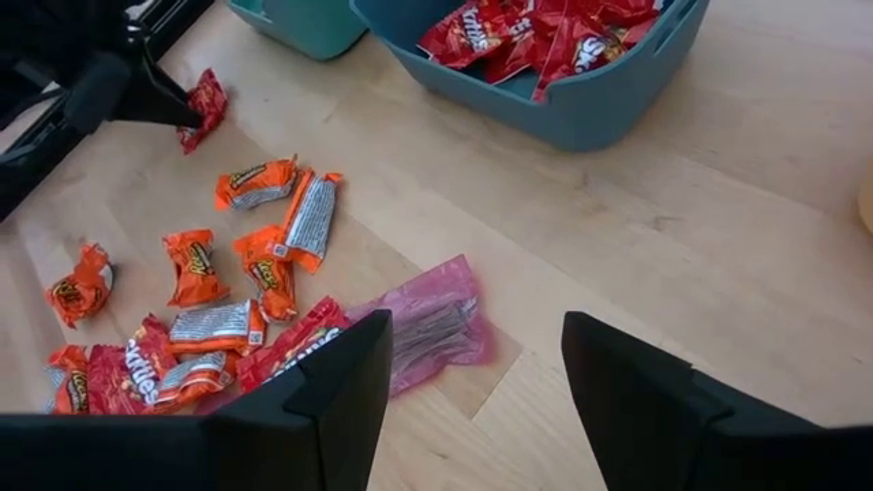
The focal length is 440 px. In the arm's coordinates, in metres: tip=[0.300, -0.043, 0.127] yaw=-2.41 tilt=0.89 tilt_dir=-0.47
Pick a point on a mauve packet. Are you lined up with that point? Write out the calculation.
Mauve packet: at (430, 328)
Spot straight below the gripper: (568, 392)
Offset right in the image ≈ -0.073 m
Offset up in the image ≈ 0.039 m
Image right, in the arm's axes = (cos(yaw), sin(yaw)) = (cos(-2.41), sin(-2.41)) = (-0.744, -0.668)
Image up, in the arm's axes = (-sin(yaw), cos(yaw)) = (0.668, -0.744)
Move = offset right × image right + offset up × image up = -0.073 × (-0.744, -0.668) + 0.039 × (0.668, -0.744) = (0.080, 0.020) m
Goal = tip + move = (0.300, -0.043) + (0.080, 0.020) = (0.380, -0.023) m
Distance to move = √(0.080² + 0.020²) = 0.082 m
Lined up (within 0.02 m)? 0.082 ≥ 0.02, so no
